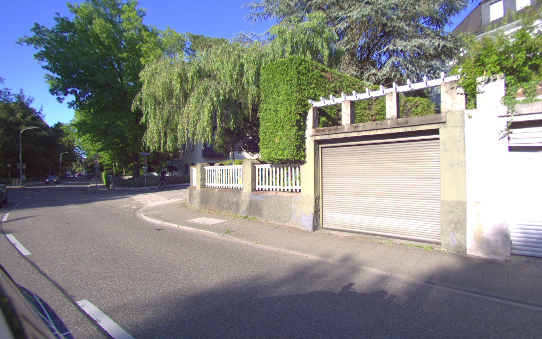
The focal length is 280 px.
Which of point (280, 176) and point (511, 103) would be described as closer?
point (511, 103)

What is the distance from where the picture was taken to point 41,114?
2622 inches

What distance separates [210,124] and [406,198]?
5.69m

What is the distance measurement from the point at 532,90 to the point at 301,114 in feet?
14.8

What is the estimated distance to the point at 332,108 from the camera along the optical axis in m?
8.21

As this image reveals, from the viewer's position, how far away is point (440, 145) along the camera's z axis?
5.97 metres

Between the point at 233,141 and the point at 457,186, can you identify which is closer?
the point at 457,186

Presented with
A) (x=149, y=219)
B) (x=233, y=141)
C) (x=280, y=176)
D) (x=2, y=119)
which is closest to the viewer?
(x=280, y=176)

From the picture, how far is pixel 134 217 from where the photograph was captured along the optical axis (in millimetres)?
10690

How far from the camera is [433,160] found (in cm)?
602

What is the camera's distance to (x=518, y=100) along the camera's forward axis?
4.91m

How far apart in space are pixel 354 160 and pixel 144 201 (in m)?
13.3

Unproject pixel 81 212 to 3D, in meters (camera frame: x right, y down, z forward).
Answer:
(-8.13, 1.85, 12.34)

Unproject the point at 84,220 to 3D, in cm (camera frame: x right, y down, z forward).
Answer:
(-641, 179, 990)

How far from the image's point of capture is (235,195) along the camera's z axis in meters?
9.51

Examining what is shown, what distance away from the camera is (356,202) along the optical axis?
23.3 feet

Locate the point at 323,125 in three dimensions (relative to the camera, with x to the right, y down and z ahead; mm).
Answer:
(1613, -1197, 7985)

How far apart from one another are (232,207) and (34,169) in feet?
259

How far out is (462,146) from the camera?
5.44 m

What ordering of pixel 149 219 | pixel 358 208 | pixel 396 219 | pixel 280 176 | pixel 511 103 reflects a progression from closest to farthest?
pixel 511 103 → pixel 396 219 → pixel 358 208 → pixel 280 176 → pixel 149 219

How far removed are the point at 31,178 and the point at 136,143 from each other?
182 ft

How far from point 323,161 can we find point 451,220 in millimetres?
3250

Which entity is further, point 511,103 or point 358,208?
point 358,208
